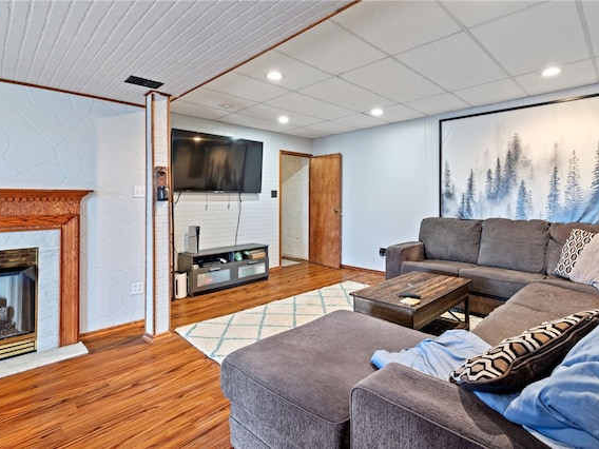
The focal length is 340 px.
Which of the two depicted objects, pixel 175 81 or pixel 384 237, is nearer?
pixel 175 81

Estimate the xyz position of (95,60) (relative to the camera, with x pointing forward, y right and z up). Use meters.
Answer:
(2.23, -1.32, 1.06)

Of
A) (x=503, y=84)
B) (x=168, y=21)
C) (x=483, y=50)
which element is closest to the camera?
(x=168, y=21)

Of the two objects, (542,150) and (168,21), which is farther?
(542,150)

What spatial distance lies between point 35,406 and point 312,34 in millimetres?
2872

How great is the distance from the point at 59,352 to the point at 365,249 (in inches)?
164

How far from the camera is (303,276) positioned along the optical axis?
526cm

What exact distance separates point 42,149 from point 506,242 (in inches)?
173

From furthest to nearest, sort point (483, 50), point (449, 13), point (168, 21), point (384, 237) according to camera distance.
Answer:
point (384, 237), point (483, 50), point (449, 13), point (168, 21)

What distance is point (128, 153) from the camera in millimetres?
3159

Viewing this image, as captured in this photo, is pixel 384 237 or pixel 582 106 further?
pixel 384 237

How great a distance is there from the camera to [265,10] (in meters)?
1.65

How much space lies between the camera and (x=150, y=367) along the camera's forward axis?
246cm

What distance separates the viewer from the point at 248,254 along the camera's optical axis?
4.84 m

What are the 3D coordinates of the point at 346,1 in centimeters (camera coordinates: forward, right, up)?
(163, 23, 107)

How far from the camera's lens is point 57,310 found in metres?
2.76

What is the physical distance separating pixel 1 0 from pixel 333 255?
5050 mm

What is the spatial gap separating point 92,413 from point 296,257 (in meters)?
5.07

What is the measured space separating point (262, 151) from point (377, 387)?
4.70m

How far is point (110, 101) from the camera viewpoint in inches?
120

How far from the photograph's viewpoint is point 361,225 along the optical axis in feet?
18.4

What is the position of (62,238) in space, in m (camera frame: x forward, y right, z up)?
(2.78, -1.91, -0.12)

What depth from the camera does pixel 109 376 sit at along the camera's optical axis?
7.65 ft
